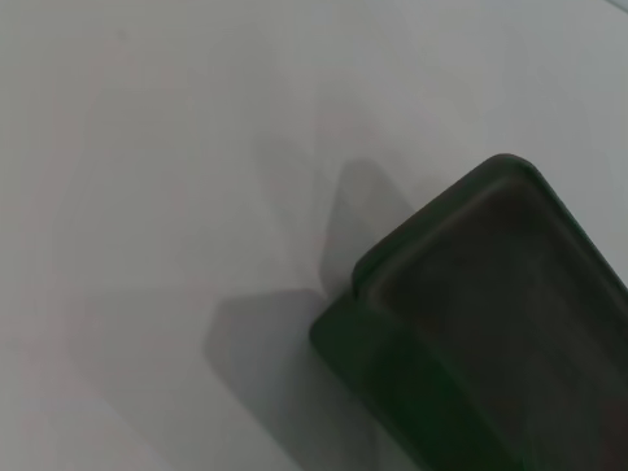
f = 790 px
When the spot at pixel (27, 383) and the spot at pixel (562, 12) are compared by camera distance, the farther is the spot at pixel (562, 12).
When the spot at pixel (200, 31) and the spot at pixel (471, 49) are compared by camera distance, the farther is the spot at pixel (471, 49).
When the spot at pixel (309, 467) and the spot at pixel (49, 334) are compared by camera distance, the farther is the spot at pixel (309, 467).
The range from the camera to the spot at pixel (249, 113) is 238 mm.
